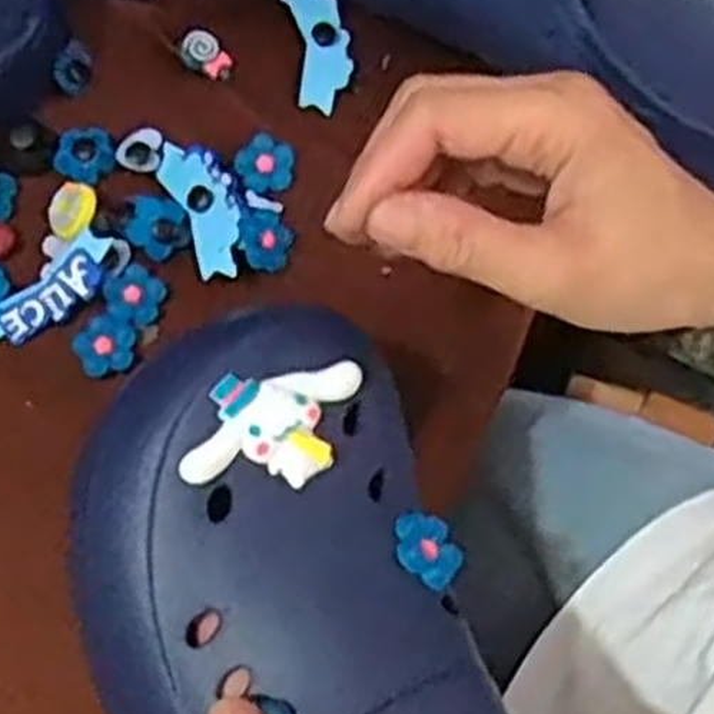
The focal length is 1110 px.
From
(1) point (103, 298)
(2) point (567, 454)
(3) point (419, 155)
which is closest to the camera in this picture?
(3) point (419, 155)

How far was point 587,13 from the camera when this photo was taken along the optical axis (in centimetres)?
43.3

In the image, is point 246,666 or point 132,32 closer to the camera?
point 246,666

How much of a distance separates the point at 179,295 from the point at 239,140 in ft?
0.254

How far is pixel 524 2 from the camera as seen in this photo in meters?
0.444

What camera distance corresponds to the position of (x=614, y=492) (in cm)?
53.4

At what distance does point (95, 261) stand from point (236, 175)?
69mm

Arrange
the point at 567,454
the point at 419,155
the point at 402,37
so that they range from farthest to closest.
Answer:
the point at 567,454 > the point at 402,37 > the point at 419,155

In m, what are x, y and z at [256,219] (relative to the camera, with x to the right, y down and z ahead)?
(-0.041, -0.055, 0.450)

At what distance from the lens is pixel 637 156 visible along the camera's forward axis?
32.6 centimetres

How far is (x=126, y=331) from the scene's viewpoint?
44.5 cm

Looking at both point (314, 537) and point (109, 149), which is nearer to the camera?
point (314, 537)

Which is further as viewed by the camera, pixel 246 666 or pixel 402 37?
pixel 402 37

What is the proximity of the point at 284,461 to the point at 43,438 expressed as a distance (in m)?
0.143

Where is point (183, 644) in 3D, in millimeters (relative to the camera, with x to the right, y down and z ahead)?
(-52, 87, 329)

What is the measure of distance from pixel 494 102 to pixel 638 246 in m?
0.060

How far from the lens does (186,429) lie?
33.7 centimetres

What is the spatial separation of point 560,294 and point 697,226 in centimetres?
4.5

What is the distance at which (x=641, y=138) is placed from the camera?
13.01 inches

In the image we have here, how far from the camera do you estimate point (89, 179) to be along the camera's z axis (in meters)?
0.468

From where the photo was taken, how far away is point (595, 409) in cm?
58.4

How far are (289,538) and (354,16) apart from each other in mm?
257

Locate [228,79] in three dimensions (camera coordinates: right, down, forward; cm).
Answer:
(-5.7, -12.2, 49.1)
